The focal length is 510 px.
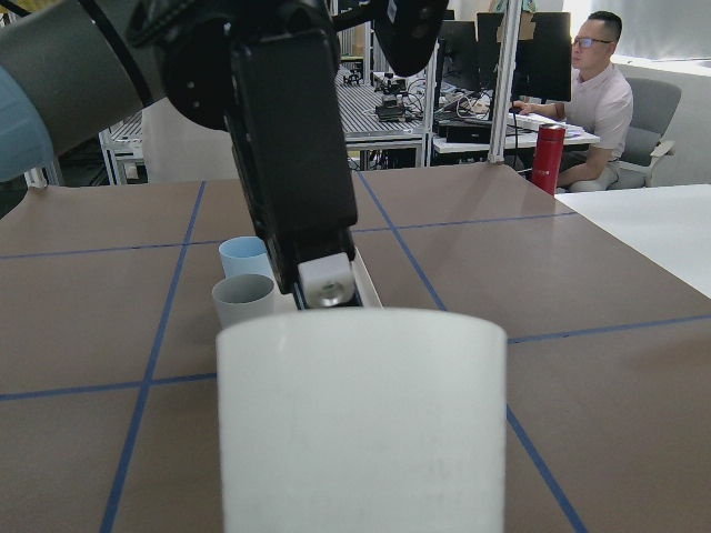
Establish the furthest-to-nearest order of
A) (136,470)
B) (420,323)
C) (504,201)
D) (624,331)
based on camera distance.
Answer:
(504,201) → (624,331) → (136,470) → (420,323)

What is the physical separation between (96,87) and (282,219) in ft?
0.449

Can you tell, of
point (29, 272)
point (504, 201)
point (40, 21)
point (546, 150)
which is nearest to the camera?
point (40, 21)

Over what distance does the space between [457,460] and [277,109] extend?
0.132 metres

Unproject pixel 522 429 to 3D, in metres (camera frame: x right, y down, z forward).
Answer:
(0.174, 0.173, 0.539)

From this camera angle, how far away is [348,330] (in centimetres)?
13.9

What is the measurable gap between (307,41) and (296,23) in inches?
0.71

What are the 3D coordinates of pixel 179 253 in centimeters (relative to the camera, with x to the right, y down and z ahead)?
(-32.2, -2.0, 93.3)

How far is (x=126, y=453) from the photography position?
1.688ft

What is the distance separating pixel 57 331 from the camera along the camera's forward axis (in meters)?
0.712

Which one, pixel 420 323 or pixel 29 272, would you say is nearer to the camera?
pixel 420 323

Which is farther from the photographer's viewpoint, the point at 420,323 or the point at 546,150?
the point at 546,150

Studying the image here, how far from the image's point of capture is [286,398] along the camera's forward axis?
5.65 inches

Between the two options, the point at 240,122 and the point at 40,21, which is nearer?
the point at 240,122

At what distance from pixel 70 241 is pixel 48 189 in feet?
1.276

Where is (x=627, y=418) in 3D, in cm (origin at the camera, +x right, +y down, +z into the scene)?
(29.0, 16.5, 55.0)

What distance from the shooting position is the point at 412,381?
0.445ft

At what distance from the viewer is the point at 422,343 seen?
136mm

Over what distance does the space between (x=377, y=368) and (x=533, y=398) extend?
501mm

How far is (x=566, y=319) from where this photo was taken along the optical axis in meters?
0.725

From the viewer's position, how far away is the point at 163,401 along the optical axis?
582 mm

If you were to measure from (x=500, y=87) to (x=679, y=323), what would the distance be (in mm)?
808

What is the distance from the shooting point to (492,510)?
0.454 ft
